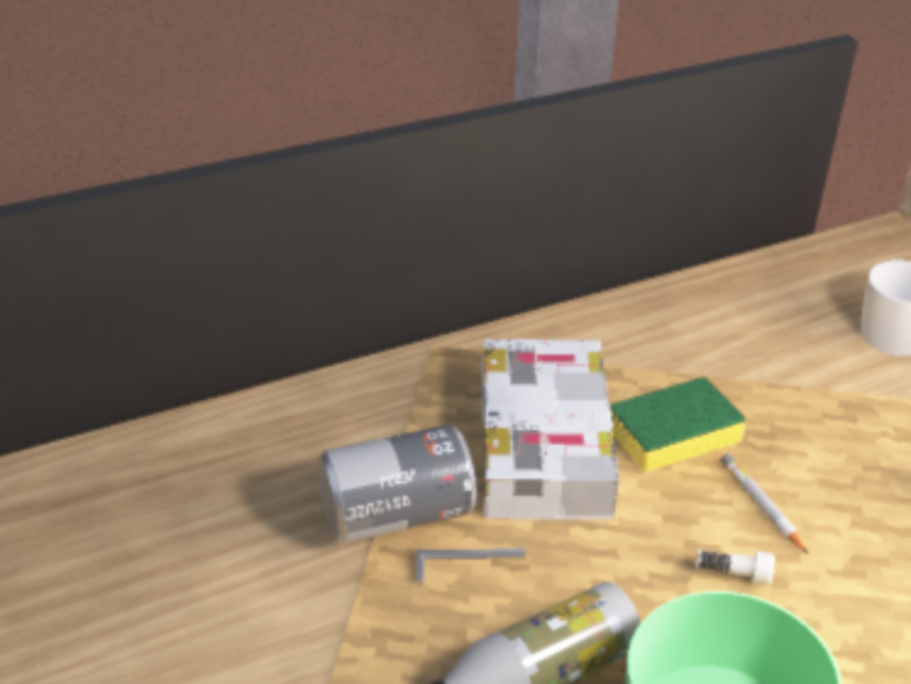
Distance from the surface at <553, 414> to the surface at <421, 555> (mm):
170 mm
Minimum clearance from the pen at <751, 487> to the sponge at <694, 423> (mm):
15 mm
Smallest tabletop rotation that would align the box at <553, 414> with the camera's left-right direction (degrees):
90 degrees
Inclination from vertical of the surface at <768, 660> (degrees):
10 degrees
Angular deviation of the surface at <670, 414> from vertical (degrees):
90 degrees
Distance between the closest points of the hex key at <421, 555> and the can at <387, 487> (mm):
17 mm
